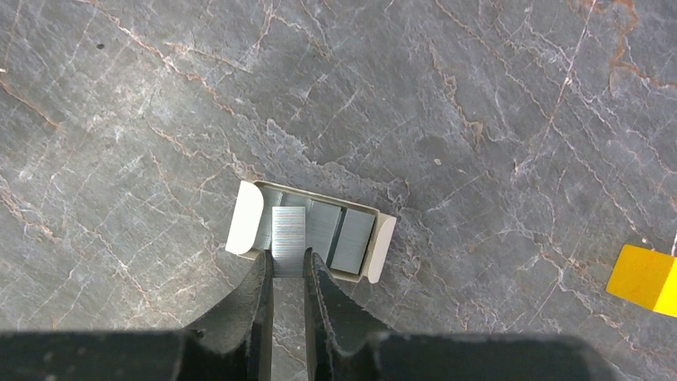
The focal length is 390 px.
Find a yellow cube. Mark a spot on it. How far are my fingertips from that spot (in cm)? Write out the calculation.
Where the fingertips would meet: at (290, 260), depth ≈ 15.0 cm
Yellow cube: at (644, 276), depth ≈ 17.5 cm
Forward = object depth - fingertip depth = 17.5 - 15.0 = 2.5 cm
Right of the fingertips ≈ 16.1 cm
Down from the fingertips ≈ 1.0 cm
Total distance = √(forward² + right² + down²) = √(2.5² + 16.1² + 1.0²) = 16.3 cm
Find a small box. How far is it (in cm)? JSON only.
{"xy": [263, 195], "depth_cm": 15.9}
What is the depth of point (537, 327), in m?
0.192
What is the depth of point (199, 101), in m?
0.160
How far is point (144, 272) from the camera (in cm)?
17.0
